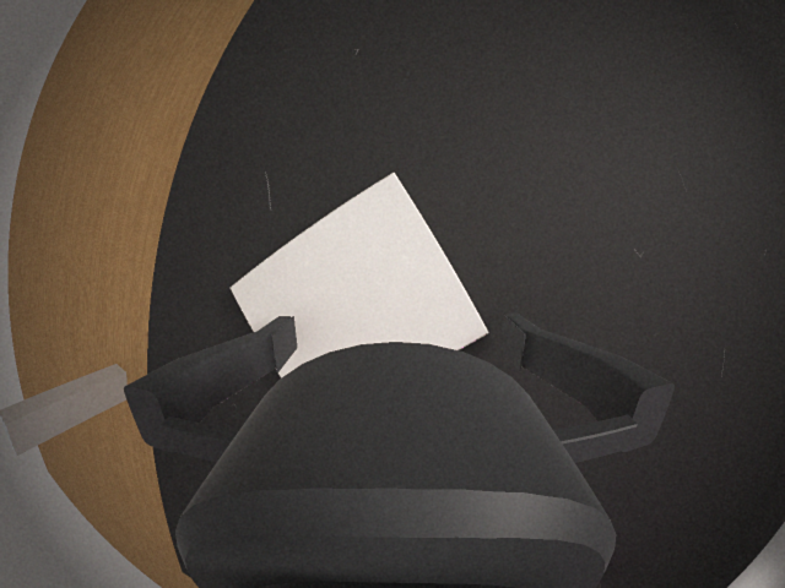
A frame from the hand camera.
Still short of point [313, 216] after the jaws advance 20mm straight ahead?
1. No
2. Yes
2.
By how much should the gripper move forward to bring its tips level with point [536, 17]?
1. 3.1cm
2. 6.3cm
1.
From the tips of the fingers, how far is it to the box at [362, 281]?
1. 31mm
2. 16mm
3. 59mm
1.
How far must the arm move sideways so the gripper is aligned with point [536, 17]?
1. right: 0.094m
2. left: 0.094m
1.
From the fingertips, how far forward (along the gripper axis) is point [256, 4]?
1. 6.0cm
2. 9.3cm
1.
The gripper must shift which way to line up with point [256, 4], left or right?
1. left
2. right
1.
